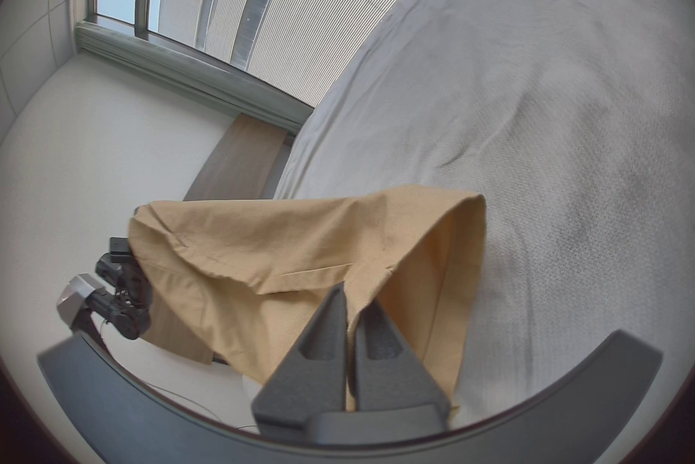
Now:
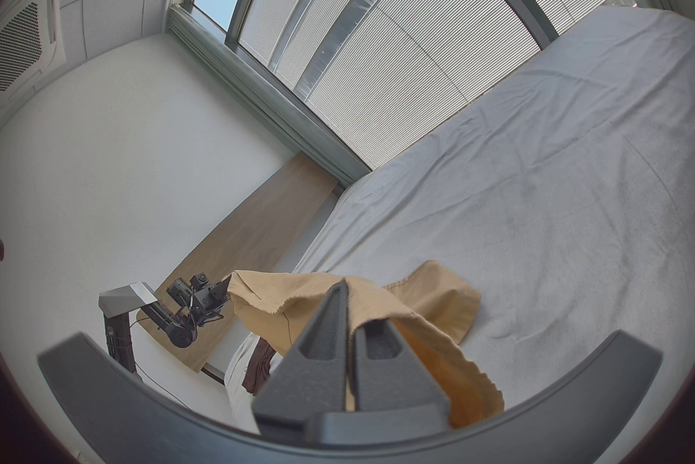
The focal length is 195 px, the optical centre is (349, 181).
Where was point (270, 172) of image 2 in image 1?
[215, 142]
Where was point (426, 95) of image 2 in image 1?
[347, 14]
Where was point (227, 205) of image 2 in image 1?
[181, 189]
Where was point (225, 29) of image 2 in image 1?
[132, 22]
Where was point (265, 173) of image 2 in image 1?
[210, 145]
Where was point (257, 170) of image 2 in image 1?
[201, 146]
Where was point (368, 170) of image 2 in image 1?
[312, 109]
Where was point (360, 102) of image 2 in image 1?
[283, 42]
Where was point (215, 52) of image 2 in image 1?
[129, 49]
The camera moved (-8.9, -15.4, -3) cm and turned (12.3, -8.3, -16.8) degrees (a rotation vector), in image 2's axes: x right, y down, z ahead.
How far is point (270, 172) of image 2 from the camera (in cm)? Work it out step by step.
Same point in image 1: (215, 142)
Lens distortion: too large to triangulate
Estimated depth ≈ 134.2 cm
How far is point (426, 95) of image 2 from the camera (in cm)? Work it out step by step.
Same point in image 1: (347, 14)
Lens distortion: too large to triangulate
Estimated depth ≈ 103.1 cm
